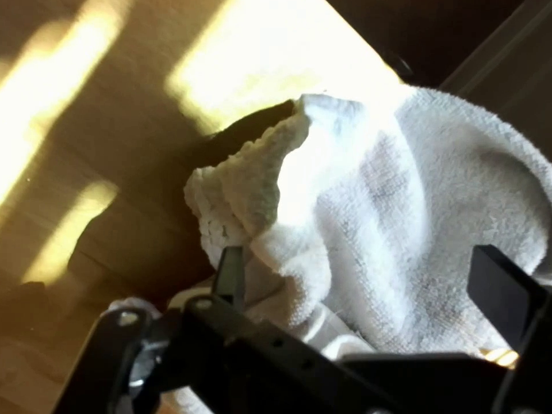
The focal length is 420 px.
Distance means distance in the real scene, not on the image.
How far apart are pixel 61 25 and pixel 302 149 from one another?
0.14 meters

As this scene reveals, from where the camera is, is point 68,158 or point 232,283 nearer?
point 232,283

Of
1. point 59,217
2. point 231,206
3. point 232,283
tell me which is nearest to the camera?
point 232,283

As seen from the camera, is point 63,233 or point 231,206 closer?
point 231,206

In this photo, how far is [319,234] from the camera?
19.1 centimetres

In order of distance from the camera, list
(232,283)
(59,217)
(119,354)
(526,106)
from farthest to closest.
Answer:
(526,106) → (59,217) → (232,283) → (119,354)

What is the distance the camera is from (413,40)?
0.90 metres

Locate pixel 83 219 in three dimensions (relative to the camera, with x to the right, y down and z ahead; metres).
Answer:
(-0.112, 0.007, 0.245)

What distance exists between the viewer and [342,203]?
0.20 metres

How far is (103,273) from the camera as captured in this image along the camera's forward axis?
0.26 meters

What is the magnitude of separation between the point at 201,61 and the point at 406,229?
13.2 centimetres

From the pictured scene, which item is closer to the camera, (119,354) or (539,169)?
(119,354)

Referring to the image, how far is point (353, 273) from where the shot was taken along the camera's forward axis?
0.20m

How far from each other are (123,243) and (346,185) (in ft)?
0.46

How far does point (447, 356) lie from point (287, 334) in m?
0.04

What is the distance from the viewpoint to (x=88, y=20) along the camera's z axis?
202 millimetres

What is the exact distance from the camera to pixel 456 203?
0.21m

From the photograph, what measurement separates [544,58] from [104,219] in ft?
2.53

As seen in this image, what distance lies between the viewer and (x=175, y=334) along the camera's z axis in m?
0.11

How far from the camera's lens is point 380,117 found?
188 mm

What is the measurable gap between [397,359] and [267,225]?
81mm

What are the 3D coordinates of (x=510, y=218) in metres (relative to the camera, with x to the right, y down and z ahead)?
(0.112, 0.006, 0.202)

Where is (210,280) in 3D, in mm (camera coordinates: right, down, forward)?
(-40, 45, 259)
